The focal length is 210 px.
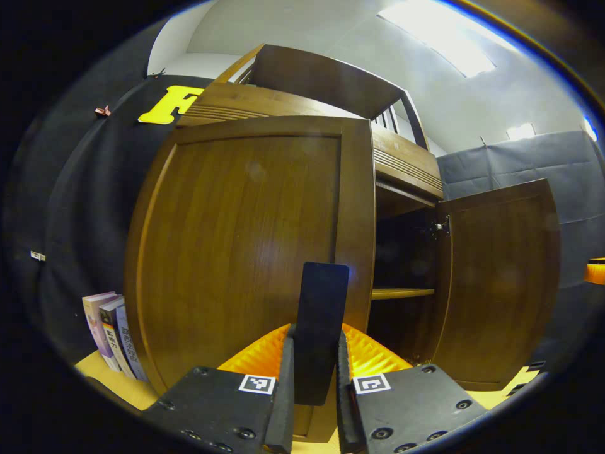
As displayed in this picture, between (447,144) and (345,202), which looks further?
(447,144)

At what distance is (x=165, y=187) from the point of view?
211mm

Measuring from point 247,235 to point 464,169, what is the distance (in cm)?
146.5

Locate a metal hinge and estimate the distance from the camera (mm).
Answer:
(439,227), 381 mm

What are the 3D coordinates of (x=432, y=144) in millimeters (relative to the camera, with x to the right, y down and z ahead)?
(1553, -1156, 1885)

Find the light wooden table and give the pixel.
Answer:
(101,372)

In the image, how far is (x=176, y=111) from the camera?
2.013 feet

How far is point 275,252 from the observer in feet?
0.58

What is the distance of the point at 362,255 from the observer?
0.17 meters

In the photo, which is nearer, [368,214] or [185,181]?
[368,214]

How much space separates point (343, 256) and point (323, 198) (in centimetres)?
6.4

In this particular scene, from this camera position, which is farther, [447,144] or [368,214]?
[447,144]

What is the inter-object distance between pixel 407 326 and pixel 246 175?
0.52 metres

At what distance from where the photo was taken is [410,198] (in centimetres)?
38.8

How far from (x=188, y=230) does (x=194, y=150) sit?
4.81 inches

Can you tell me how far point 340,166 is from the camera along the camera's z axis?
0.627ft

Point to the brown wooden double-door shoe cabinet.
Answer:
(403,170)

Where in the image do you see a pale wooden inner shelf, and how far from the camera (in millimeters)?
[401, 293], 334 millimeters

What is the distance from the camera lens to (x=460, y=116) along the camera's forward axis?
1.41 m

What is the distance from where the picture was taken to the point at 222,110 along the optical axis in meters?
0.26

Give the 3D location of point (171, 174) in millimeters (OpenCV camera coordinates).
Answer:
(-172, -78, 215)
